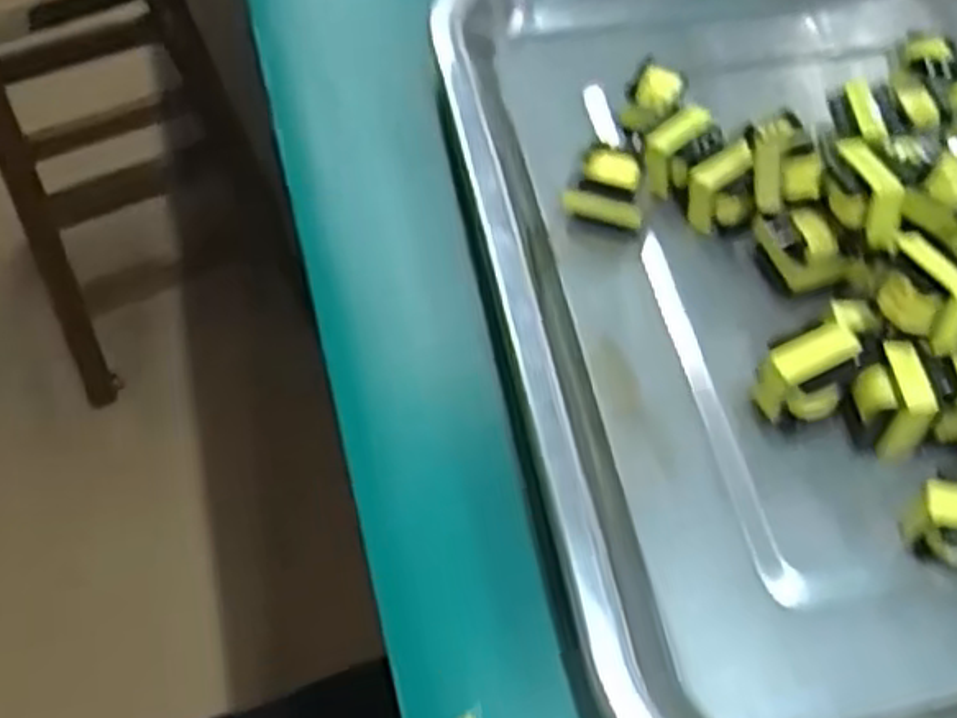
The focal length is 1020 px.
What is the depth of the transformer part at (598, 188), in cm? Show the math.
Edge pixels: (603, 142), (603, 229)
True span ≈ 2.6 cm
Apparent span = 229 - 142 = 87 px
Depth = focal length * true span / apparent span = 1020 * 2.6 / 87 = 30.5 cm
